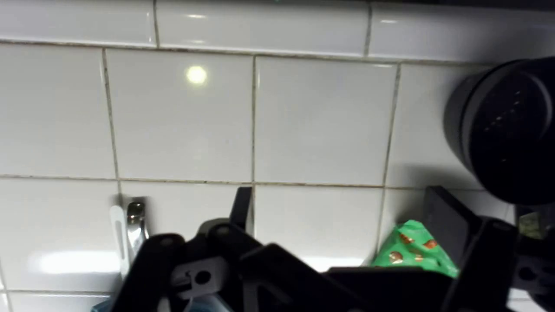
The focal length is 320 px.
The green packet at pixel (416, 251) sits 27 cm from the camera.
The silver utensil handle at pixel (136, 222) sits 27 cm from the camera.
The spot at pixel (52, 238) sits 28 cm from the camera.
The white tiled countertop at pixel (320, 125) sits 25 cm from the camera.
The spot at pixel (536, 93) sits 24 cm from the camera.
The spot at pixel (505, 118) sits 24 cm from the camera.
